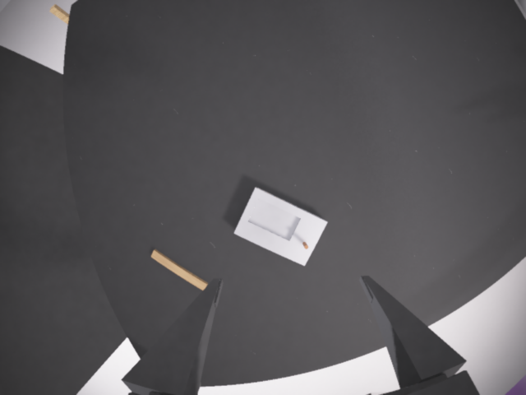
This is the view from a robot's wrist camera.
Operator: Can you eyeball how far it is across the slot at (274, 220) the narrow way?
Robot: 4.0 cm.
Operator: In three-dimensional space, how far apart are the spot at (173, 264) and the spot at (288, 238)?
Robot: 21.1 cm.
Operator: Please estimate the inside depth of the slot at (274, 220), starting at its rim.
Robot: 0.7 cm.
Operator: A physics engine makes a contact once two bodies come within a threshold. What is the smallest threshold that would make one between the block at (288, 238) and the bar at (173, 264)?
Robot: 11.3 cm.
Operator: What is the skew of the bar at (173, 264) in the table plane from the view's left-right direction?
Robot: 31 degrees.
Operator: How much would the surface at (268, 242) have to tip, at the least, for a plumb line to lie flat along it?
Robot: 90 degrees.
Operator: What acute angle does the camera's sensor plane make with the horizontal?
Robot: 4 degrees.
